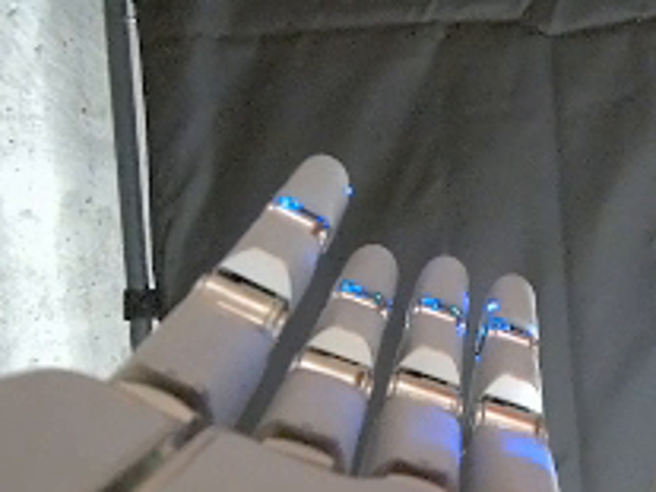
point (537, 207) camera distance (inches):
25
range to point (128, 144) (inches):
29
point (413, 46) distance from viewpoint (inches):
26
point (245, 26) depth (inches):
28
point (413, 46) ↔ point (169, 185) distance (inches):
10
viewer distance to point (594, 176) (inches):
25
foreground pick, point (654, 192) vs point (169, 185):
point (654, 192)
